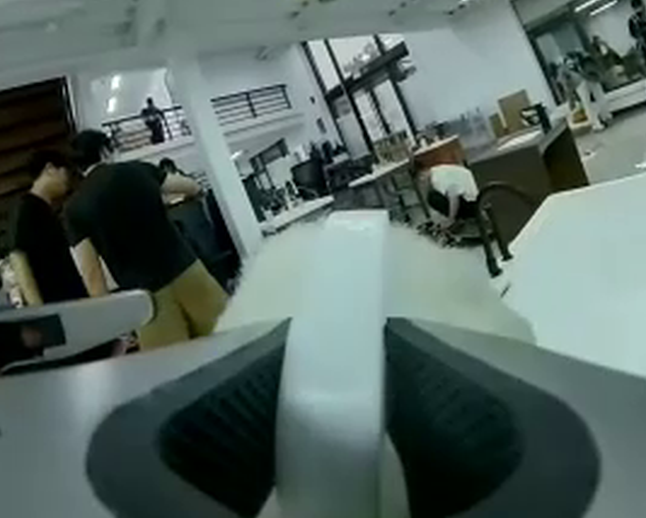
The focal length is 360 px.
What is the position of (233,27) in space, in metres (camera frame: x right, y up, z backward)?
(-0.967, 2.259, -3.146)

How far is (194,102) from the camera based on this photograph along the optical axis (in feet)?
9.980

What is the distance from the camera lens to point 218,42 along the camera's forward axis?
10.196 feet

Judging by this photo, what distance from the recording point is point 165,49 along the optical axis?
2.809 m

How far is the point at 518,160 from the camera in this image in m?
1.816

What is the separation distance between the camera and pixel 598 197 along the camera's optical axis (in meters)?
1.195

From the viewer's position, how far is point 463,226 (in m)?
3.077

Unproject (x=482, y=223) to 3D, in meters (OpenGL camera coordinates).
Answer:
(0.472, 0.087, -1.037)

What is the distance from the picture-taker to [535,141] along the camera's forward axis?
69.49 inches

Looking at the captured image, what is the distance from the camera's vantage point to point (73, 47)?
2.290 meters

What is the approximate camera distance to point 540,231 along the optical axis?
1231 millimetres
